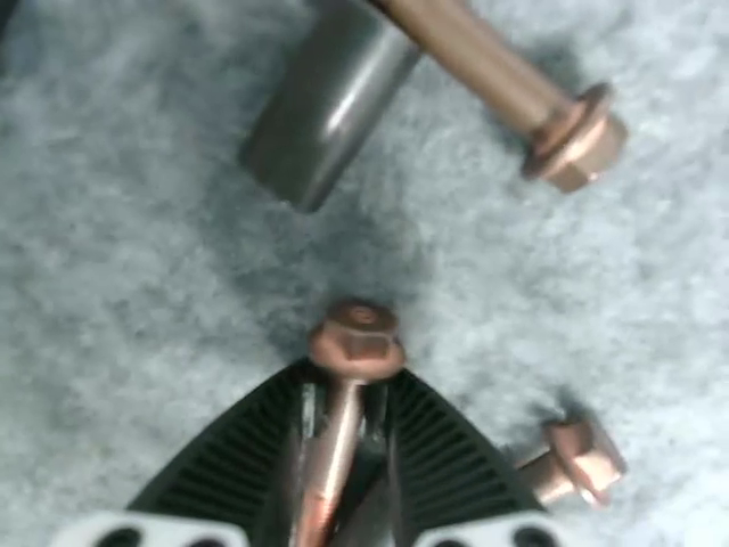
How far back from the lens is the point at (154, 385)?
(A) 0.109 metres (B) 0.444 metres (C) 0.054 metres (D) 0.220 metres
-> (A)
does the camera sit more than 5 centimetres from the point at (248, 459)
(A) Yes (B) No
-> (A)
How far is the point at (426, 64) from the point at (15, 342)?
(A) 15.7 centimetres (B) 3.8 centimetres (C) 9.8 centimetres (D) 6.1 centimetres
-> (C)
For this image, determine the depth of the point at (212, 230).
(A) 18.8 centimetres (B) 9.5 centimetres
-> (B)
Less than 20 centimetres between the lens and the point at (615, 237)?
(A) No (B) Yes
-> (B)
